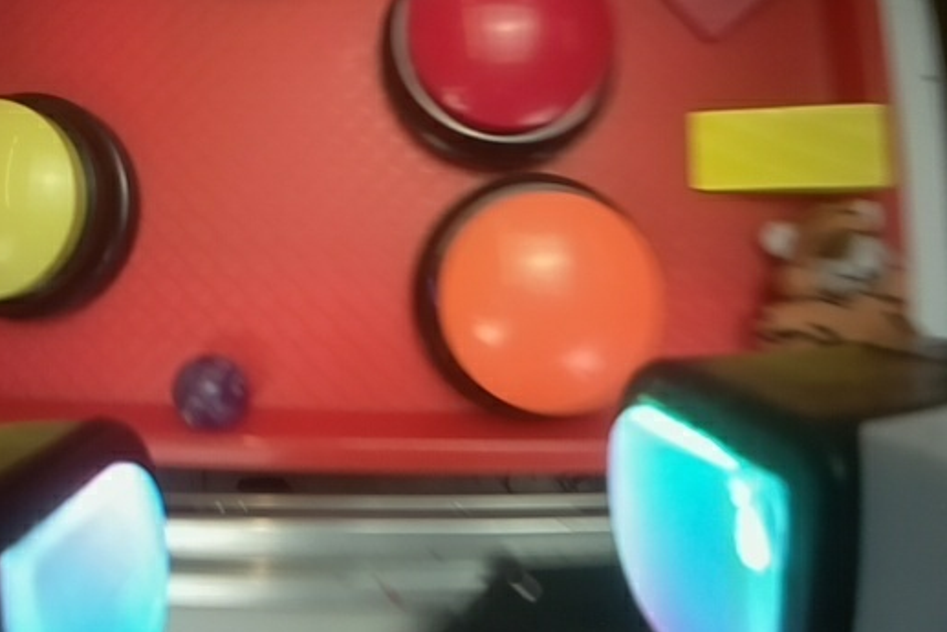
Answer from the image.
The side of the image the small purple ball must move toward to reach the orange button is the right.
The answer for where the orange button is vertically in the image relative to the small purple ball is up.
